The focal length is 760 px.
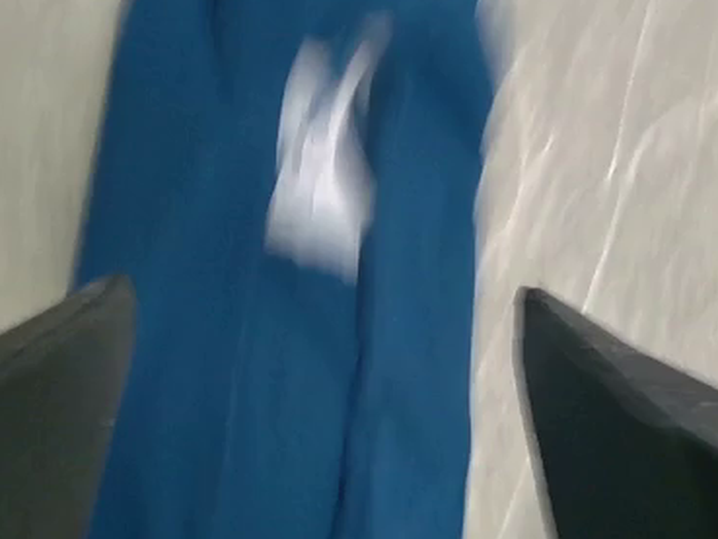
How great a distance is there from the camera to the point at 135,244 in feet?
1.085

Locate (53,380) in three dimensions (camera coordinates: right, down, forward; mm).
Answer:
(-45, 16, 112)

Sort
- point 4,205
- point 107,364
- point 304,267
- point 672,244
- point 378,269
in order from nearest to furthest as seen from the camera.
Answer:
1. point 107,364
2. point 4,205
3. point 304,267
4. point 378,269
5. point 672,244

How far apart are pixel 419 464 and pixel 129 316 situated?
311mm

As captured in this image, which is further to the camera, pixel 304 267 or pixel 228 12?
pixel 304 267

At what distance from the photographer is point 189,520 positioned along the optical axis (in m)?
0.348

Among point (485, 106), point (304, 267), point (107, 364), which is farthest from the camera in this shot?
point (485, 106)

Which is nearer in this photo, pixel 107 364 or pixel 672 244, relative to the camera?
pixel 107 364

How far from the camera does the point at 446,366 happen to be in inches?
18.02

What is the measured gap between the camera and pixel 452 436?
1.504 ft

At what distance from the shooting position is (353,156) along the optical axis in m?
0.414

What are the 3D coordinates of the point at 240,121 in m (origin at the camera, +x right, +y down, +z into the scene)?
(-0.057, -0.071, 0.362)

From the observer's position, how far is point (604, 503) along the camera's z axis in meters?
0.099

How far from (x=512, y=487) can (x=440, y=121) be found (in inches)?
9.46

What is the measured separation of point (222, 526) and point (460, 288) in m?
0.195

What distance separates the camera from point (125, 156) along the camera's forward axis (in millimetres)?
328

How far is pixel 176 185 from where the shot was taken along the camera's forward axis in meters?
0.343

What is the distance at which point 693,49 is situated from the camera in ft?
2.271

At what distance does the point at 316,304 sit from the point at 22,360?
0.295 metres

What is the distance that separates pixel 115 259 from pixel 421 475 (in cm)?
21.7

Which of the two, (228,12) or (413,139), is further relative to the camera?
(413,139)

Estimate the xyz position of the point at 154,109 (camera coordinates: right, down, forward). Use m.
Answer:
(-0.091, -0.071, 0.335)

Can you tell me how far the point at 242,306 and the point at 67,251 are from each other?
86 millimetres
